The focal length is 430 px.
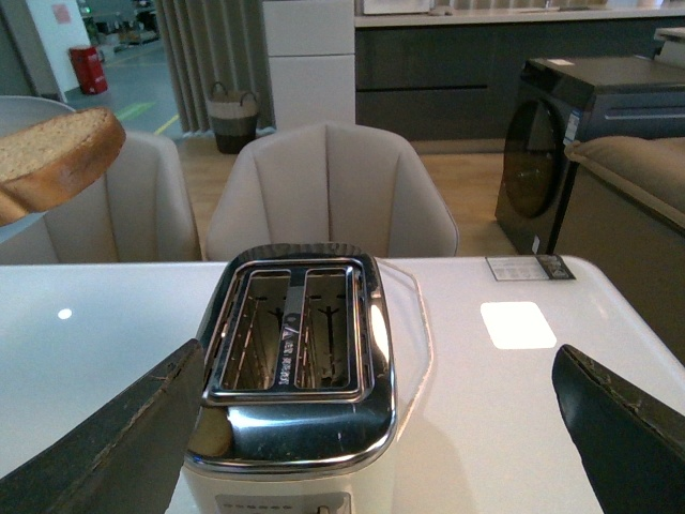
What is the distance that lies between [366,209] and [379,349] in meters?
0.626

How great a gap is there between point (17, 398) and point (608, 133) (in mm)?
1871

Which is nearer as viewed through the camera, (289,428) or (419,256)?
(289,428)

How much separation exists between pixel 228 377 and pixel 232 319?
0.200 ft

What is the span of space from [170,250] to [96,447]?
0.888m

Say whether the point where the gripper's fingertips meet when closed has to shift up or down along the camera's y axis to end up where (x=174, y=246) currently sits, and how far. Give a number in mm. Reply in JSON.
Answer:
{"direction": "up", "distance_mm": 53}

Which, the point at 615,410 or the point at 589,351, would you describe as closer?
the point at 615,410

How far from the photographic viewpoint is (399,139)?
0.903 m

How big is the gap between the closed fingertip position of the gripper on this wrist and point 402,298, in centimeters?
58.1

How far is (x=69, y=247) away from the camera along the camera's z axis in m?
0.966

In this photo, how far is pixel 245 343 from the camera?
35.2 centimetres

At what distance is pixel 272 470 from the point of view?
0.247 m

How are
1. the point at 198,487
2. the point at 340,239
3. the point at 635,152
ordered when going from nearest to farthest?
the point at 198,487, the point at 340,239, the point at 635,152

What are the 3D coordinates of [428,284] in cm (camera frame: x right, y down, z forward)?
(14.3, 3.8, 70.7)

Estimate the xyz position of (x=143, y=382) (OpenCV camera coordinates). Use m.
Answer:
(-0.038, 0.023, 0.082)

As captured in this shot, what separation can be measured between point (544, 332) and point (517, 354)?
2.72 inches

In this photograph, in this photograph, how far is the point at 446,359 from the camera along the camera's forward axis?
566 mm

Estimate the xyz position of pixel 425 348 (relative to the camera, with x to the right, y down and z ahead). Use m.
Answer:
(0.113, 0.118, 0.581)

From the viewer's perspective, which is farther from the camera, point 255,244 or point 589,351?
point 255,244

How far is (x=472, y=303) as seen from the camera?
66.2cm

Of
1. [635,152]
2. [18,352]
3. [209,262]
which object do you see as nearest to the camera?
[18,352]

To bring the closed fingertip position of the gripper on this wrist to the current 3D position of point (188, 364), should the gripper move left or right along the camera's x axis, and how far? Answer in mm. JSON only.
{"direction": "left", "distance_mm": 40}

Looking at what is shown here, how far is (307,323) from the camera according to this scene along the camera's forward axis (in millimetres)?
385

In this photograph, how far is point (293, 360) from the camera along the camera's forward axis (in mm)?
312

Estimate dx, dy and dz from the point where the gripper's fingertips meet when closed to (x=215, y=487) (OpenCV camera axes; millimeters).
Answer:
(-85, 115, 156)

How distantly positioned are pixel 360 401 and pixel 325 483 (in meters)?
0.053

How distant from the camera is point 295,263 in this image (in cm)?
41.7
